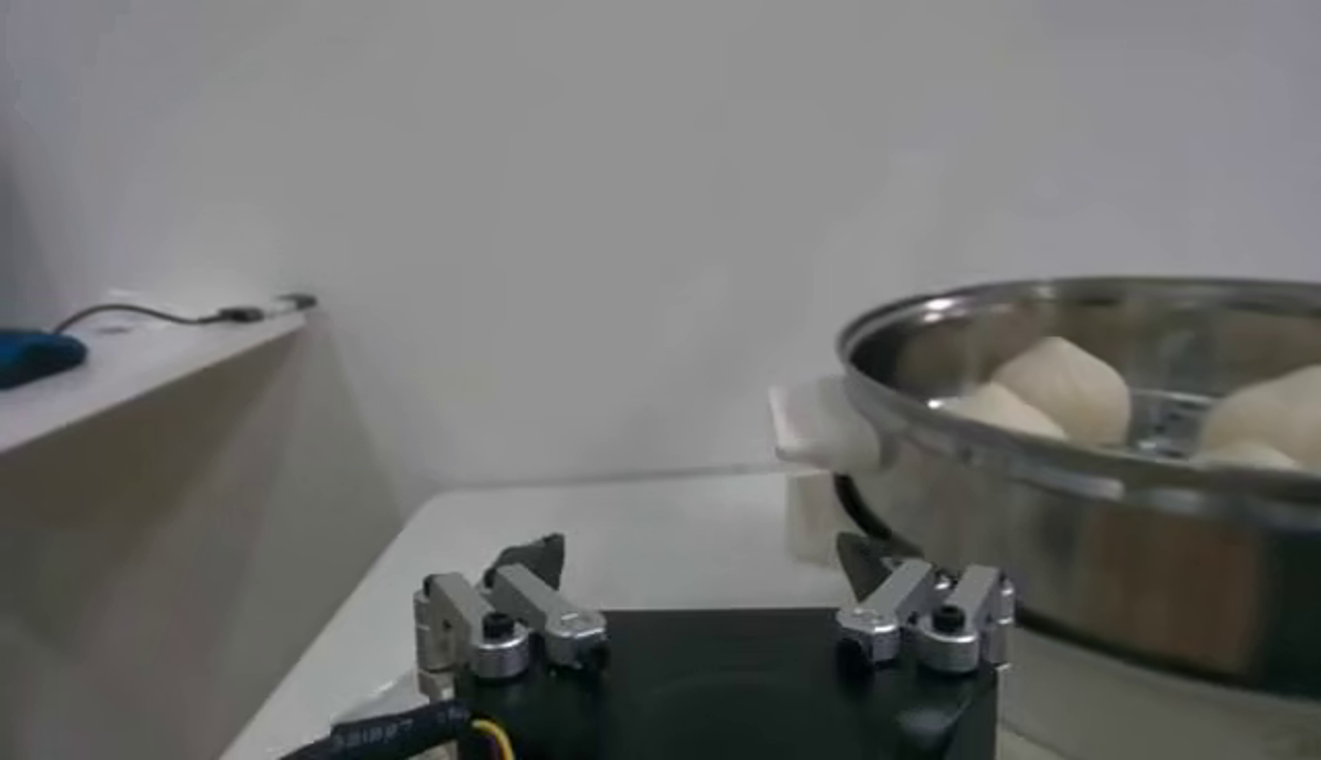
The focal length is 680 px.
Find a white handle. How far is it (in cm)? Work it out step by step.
Position in the image: (828, 438)
Opposite edges: (775, 434), (865, 420)
Apparent size = √((865 − 775)² + (434 − 420)²) = 91 px
Actual size ≈ 4.0 cm
Depth = focal length × actual size ÷ apparent size = 680 × 4.0 ÷ 91 = 29.9 cm
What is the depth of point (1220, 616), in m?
0.201
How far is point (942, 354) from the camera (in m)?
0.411
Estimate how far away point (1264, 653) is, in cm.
19.8
